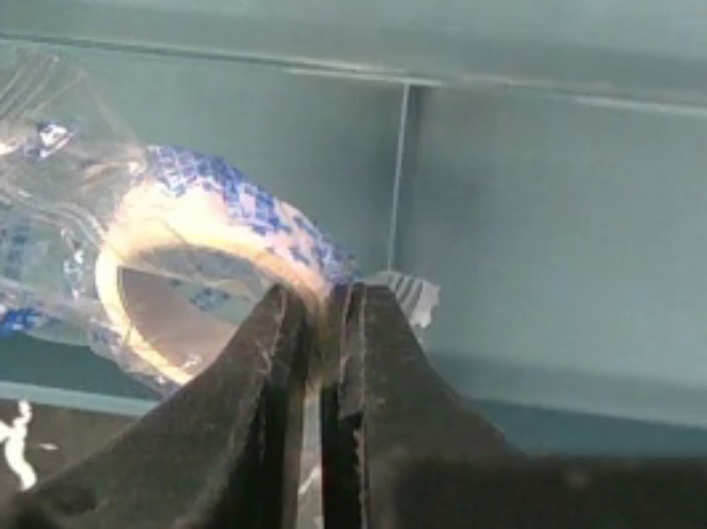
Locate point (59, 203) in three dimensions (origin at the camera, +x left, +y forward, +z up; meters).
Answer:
(0.041, 0.145, 0.009)

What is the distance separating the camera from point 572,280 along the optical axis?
0.24m

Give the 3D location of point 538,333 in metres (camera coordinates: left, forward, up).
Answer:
(-0.043, 0.243, -0.016)

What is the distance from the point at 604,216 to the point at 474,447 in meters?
0.16

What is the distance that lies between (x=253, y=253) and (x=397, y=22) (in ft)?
0.33

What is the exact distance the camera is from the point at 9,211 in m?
0.15

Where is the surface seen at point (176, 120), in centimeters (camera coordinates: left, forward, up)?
(4.1, 24.4, 3.4)

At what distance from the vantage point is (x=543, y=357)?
0.24 meters

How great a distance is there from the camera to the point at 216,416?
0.310 ft

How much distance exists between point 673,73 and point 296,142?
8.6cm

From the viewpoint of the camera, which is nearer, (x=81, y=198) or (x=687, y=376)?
(x=81, y=198)

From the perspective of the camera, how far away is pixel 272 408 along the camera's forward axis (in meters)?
0.10

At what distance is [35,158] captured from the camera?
0.14 metres

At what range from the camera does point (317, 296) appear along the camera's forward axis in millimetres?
147

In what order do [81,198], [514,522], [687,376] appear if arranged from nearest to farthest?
1. [514,522]
2. [81,198]
3. [687,376]

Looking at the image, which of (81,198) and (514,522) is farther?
(81,198)

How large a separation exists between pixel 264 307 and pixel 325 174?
11.3cm

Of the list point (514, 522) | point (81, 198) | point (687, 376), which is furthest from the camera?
point (687, 376)

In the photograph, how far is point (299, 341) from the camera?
0.436 feet

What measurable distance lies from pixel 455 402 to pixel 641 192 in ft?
0.49

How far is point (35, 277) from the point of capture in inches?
5.96

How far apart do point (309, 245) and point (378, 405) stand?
59mm
